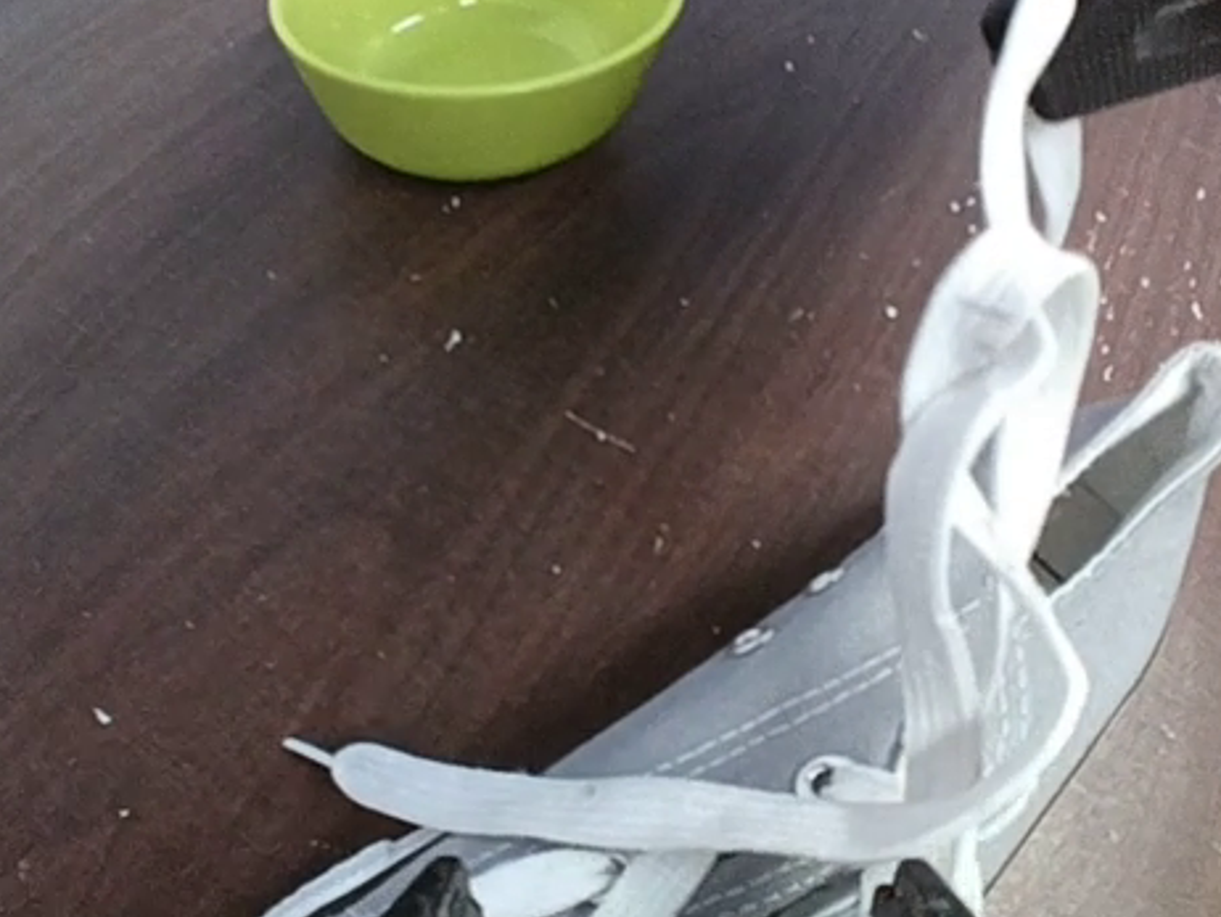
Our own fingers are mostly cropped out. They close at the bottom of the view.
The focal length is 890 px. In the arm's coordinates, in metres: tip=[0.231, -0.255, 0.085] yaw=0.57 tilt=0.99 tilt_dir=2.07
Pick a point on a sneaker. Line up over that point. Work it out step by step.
Sneaker: pixel (696, 786)
Spot straight below the gripper: (667, 911)
Gap right in the image ≈ 0.003 m
Gap up in the image ≈ 0.016 m
Image right, in the arm's axes = (cos(yaw), sin(yaw)) = (cos(0.57), sin(0.57)) = (0.842, 0.540)
Image up, in the arm's axes = (-sin(yaw), cos(yaw)) = (-0.540, 0.842)
Move = gap right · image right + gap up · image up = 0.003 · (0.842, 0.540) + 0.016 · (-0.540, 0.842) = (-0.006, 0.015) m
New position = tip + move = (0.231, -0.255) + (-0.006, 0.015) = (0.225, -0.240) m
Length of the move = √((-0.006)² + 0.015²) = 0.016 m
Lined up before moving (within 0.02 m)? 0.016 < 0.02, so yes
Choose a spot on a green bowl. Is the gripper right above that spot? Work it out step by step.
Green bowl: pixel (474, 27)
Spot straight below the gripper: (667, 911)
Gap right in the image ≈ -0.061 m
Gap up in the image ≈ 0.242 m
Image right, in the arm's axes = (cos(yaw), sin(yaw)) = (cos(0.57), sin(0.57)) = (0.842, 0.540)
Image up, in the arm's axes = (-sin(yaw), cos(yaw)) = (-0.540, 0.842)
Move = gap right · image right + gap up · image up = -0.061 · (0.842, 0.540) + 0.242 · (-0.540, 0.842) = (-0.182, 0.171) m
New position = tip + move = (0.231, -0.255) + (-0.182, 0.171) = (0.049, -0.084) m
Length of the move = √((-0.182)² + 0.171²) = 0.250 m
Lined up (within 0.02 m)? 0.250 ≥ 0.02, so no
